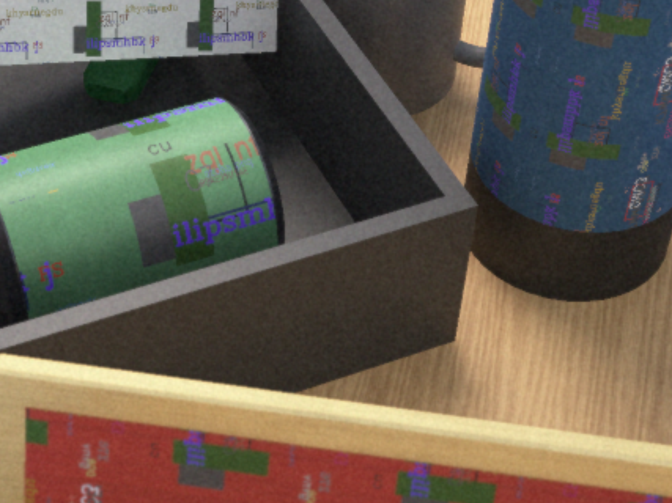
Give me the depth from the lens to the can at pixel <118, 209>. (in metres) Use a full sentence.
The distance between the lens and the can at pixel <118, 209> is 0.639 m.
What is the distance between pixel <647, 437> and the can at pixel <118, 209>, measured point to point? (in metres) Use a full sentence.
As the crow flies, pixel <647, 437> to the can at pixel <118, 209> is 0.217 m.
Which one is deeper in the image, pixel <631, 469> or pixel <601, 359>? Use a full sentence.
Looking at pixel <601, 359> and pixel <631, 469>, the one further back is pixel <601, 359>.
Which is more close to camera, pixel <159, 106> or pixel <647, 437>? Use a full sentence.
Out of pixel <159, 106> and pixel <647, 437>, closest to the camera is pixel <647, 437>.
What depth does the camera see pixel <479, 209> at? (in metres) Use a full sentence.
From where the picture was taken, pixel <479, 209> is about 0.716 m away.
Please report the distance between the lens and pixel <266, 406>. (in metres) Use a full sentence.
Pixel <266, 406> lies at roughly 0.400 m from the camera.
